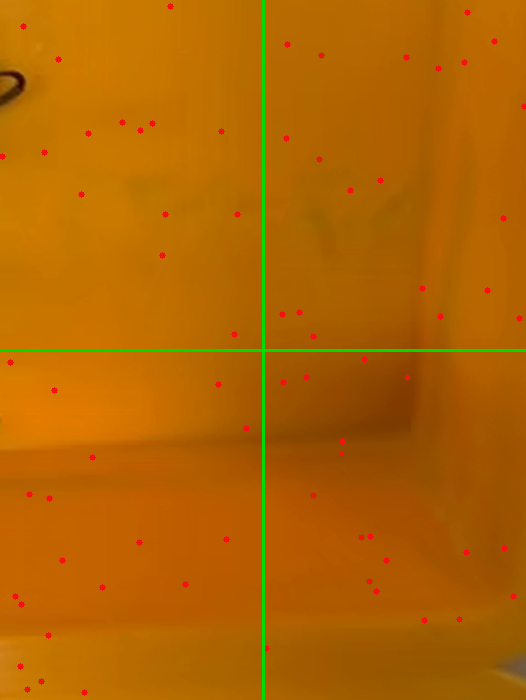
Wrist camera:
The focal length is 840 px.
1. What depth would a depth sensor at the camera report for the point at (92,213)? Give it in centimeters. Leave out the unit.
19.4
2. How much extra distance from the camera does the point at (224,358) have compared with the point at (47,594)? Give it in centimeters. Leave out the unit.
4.2
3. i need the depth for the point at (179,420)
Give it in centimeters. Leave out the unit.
21.9
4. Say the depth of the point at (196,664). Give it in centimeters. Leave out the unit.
16.8
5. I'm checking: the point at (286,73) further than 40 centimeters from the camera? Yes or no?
no
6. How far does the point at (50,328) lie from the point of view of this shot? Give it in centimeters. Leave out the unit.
20.5
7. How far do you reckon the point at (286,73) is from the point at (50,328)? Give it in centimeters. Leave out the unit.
8.3
